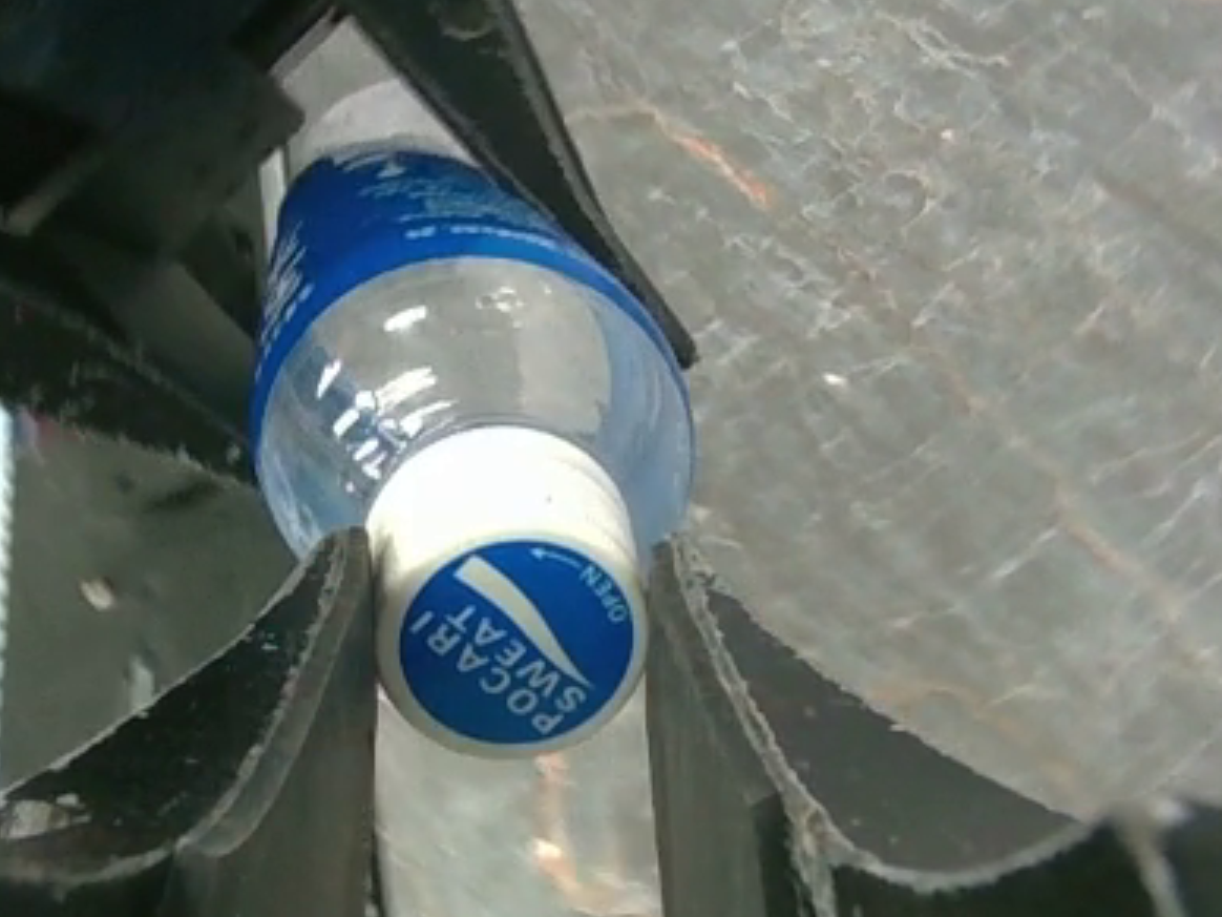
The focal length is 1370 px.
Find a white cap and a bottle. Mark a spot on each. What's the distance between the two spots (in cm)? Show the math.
White cap: pixel (514, 634), depth ≈ 13.9 cm
Bottle: pixel (467, 395), depth ≈ 16.3 cm
Difference in the image plane ≈ 2.5 cm
Depth difference = 16.3 − 13.9 = 2.4 cm
Total distance = √(difference in the image plane² + depth difference²) = √(2.5² + 2.4²) = 3.5 cm
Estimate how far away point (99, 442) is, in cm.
47.9
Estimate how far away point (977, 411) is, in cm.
38.6
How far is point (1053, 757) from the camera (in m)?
0.322
